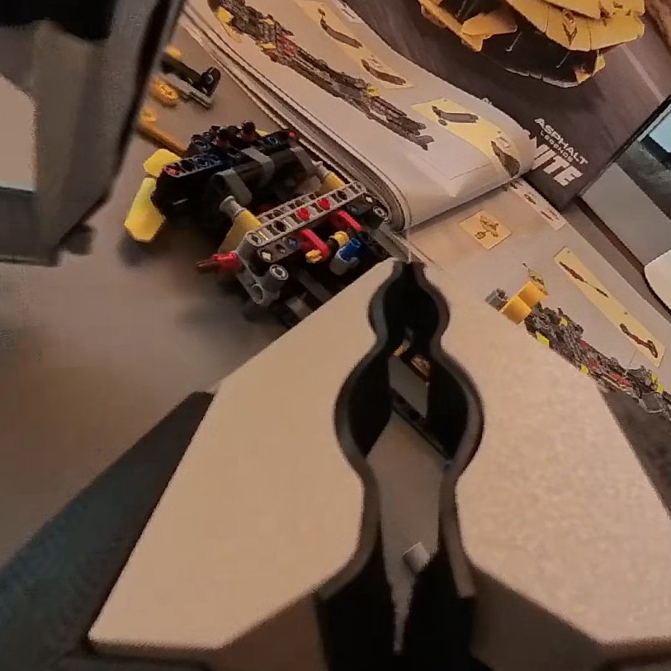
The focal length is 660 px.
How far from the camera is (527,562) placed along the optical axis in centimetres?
6.9

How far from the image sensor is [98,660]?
0.066 m

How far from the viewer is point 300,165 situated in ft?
0.978

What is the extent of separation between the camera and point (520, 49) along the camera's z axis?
1.524 ft

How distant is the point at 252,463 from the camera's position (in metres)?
0.086

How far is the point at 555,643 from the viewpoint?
0.063 meters

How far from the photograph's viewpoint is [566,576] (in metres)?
0.067

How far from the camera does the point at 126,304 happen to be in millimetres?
239
